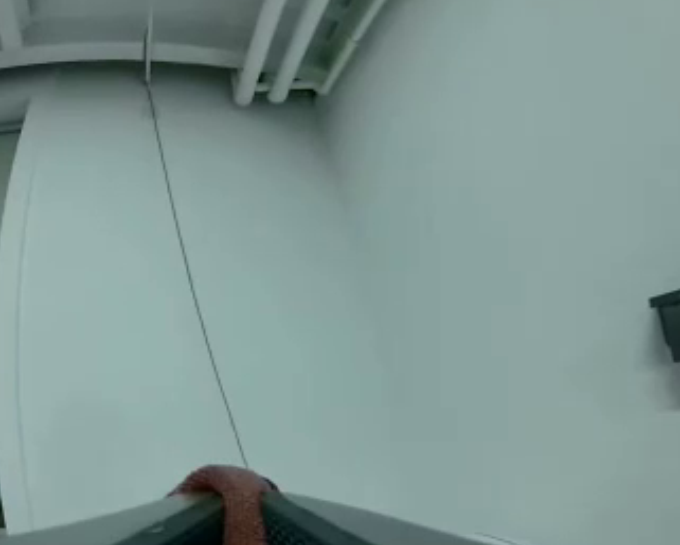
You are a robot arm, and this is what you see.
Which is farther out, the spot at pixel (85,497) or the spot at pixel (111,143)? The spot at pixel (111,143).
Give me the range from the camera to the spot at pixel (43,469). 63.2 centimeters.
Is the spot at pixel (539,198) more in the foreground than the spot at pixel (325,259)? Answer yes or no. Yes.
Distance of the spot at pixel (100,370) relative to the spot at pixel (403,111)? 157.2 centimeters.
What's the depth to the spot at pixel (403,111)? 136.7 centimeters.
